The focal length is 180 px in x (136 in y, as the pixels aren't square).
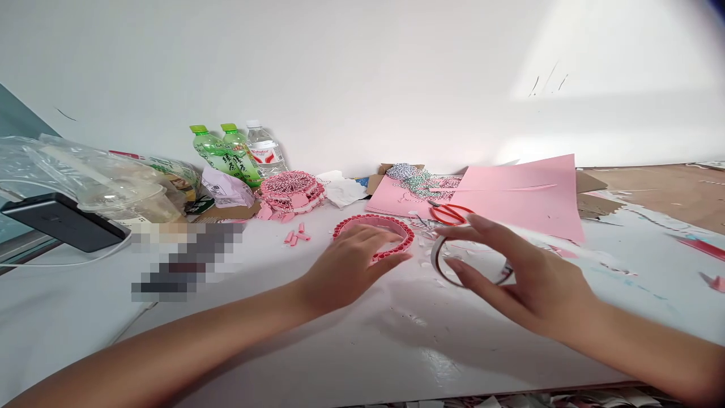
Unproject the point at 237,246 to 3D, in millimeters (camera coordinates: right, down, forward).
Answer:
(-213, 96, 322)

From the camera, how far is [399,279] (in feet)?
0.825

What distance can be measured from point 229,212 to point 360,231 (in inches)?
14.41

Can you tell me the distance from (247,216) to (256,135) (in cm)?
24.5

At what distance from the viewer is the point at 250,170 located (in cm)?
49.1

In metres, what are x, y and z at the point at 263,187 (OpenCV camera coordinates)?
(-0.210, -0.058, 0.411)

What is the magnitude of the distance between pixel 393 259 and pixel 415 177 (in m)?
0.383

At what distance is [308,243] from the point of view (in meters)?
0.322

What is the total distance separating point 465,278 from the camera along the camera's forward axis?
135 millimetres

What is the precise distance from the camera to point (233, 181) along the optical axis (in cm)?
37.4

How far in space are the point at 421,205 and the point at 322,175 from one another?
305 mm

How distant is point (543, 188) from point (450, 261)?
443 mm

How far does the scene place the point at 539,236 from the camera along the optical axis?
16.4cm

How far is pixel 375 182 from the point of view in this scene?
50.6 centimetres

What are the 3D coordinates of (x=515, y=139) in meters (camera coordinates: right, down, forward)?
(0.466, -0.260, 0.529)

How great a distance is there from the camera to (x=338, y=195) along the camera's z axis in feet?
1.531

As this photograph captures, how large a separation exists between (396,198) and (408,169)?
0.134 meters

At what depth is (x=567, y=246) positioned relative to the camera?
0.163m
